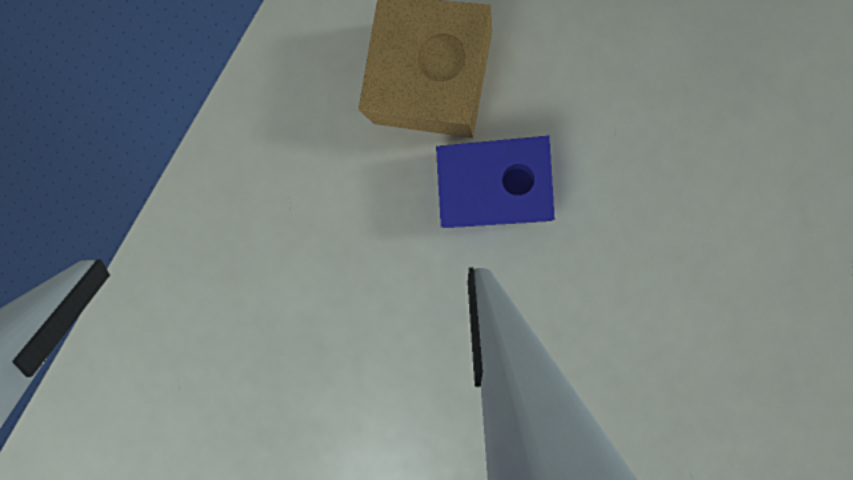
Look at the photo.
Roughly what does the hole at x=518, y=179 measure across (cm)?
2.1 cm

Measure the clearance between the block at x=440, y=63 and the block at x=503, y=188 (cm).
0.8 cm

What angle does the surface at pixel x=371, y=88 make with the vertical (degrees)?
90 deg

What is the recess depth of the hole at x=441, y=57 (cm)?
0.4 cm

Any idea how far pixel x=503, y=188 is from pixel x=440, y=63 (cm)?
9.1 cm

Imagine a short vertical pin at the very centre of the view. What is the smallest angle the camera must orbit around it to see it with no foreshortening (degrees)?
81 deg

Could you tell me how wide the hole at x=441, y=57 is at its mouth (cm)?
3.1 cm

